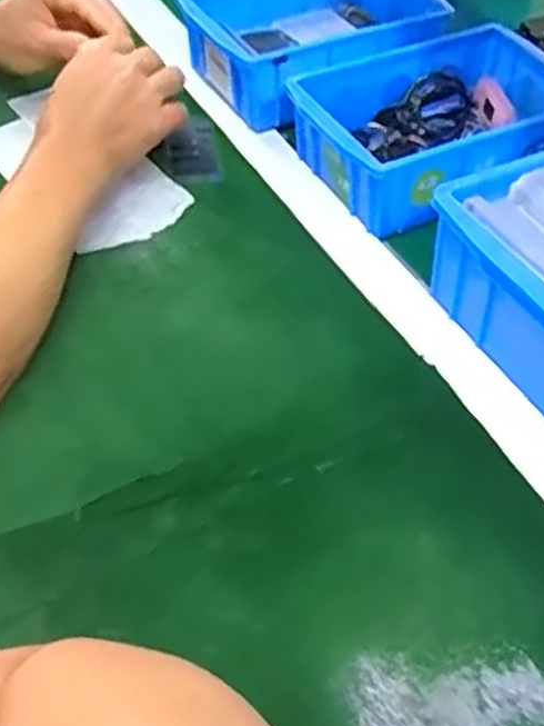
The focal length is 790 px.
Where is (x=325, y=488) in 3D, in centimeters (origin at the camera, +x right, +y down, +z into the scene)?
(2.9, 6.9, 42.5)

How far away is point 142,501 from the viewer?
419 millimetres

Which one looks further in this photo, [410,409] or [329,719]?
[410,409]

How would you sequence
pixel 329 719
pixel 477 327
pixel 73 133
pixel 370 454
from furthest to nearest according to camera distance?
pixel 73 133
pixel 477 327
pixel 370 454
pixel 329 719

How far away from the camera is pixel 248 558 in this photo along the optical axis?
0.395m

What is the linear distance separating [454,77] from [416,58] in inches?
1.44

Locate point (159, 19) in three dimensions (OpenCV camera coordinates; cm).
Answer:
(-15.3, -47.1, 117.8)

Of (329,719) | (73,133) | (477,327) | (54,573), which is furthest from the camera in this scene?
(73,133)

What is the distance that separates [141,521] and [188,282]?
18.0 cm

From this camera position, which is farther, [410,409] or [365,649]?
[410,409]

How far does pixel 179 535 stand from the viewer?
40.7cm

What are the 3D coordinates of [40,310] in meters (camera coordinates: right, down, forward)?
(-0.138, -0.030, 0.495)

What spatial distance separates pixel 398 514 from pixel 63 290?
0.891 feet

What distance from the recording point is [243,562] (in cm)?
39.4

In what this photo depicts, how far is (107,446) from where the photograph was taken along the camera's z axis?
440 millimetres

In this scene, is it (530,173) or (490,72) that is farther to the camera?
(490,72)

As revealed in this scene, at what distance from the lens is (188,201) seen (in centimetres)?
61.7

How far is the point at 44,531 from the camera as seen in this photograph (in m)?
0.409

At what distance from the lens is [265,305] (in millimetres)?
521

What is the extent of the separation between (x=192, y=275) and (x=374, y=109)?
22.4 cm

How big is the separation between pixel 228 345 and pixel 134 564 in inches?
6.18

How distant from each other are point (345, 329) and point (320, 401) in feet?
0.210

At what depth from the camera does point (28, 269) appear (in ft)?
1.635
